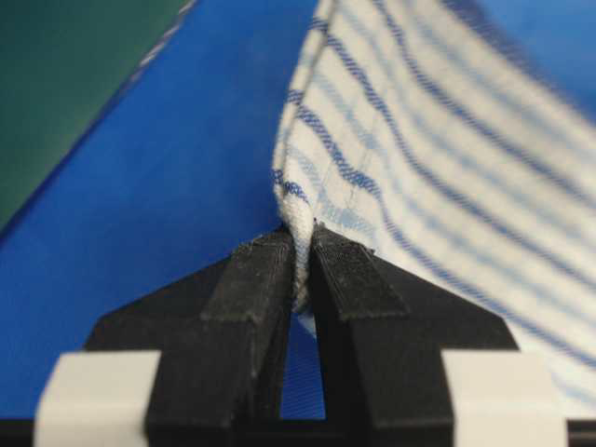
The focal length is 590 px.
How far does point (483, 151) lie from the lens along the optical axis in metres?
0.23

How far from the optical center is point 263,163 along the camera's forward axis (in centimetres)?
26.2

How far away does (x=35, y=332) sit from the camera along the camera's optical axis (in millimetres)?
235

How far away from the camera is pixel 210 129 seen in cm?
27.0

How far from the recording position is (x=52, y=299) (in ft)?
0.79

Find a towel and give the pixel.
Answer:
[419, 148]

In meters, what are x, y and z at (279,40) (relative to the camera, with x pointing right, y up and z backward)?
(-0.004, 0.087, -0.288)

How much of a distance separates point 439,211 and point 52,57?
198 mm

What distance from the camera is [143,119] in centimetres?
27.4

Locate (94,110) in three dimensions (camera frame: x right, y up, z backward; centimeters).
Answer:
(-8.9, 5.0, -27.2)

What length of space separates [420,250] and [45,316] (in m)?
0.15

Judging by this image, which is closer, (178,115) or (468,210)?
(468,210)

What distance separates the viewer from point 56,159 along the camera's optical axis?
262mm

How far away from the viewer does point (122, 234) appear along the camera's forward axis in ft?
0.83

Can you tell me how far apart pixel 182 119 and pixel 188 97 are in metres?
0.01

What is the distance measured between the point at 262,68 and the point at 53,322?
147mm

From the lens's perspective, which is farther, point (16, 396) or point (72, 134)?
point (72, 134)

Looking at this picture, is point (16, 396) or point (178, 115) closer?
point (16, 396)
